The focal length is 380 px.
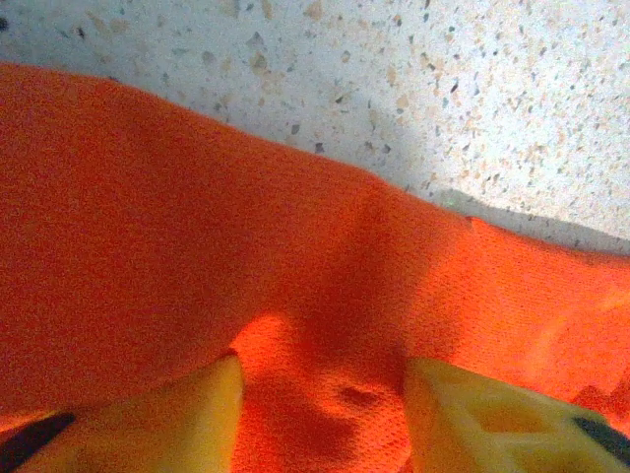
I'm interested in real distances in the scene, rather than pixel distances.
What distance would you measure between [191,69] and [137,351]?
0.05 metres

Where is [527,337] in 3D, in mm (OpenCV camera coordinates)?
(88, 42, 157)

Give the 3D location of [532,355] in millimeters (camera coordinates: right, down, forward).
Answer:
(95, 52, 166)

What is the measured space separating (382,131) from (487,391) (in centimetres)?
6.2

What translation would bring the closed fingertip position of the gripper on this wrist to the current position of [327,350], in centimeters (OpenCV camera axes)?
(0.2, -0.6, 0.1)

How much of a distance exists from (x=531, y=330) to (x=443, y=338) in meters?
0.07

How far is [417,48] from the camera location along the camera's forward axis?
0.09 meters

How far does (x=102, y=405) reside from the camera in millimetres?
67

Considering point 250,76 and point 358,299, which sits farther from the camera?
point 358,299

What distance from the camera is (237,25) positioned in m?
0.07

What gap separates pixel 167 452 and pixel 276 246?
0.131ft

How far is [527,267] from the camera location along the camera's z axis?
0.462ft

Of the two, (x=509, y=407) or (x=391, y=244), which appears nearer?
(x=509, y=407)

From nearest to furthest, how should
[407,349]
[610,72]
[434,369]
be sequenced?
[434,369], [407,349], [610,72]

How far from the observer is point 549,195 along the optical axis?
0.15 metres

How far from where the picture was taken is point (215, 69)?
0.228 ft

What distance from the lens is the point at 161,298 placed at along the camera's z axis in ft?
0.24

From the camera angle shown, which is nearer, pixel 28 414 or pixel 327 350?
pixel 28 414

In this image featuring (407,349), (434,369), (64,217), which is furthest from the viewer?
(407,349)

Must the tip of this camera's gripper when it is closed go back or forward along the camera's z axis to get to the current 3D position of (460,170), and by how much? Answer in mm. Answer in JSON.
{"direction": "forward", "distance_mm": 22}

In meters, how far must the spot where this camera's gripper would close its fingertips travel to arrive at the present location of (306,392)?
0.007

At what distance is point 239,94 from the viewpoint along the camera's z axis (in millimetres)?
73

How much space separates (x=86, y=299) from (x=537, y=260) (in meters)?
0.15

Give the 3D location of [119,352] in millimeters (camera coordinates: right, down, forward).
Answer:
(-35, 21, 68)

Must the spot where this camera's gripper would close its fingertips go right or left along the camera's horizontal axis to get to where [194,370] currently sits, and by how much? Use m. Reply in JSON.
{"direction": "left", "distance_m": 0.027}

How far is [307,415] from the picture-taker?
3.82 inches
